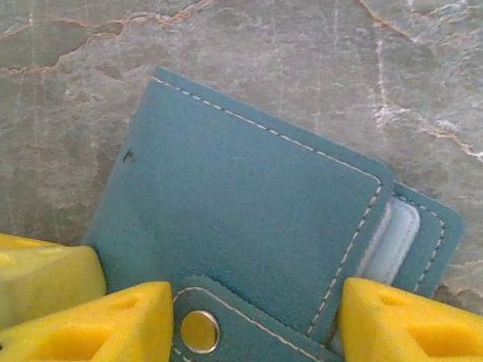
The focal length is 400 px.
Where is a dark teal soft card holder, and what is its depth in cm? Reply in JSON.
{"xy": [227, 194], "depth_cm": 9.7}
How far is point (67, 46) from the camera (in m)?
0.131
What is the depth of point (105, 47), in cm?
12.7
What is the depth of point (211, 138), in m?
0.098
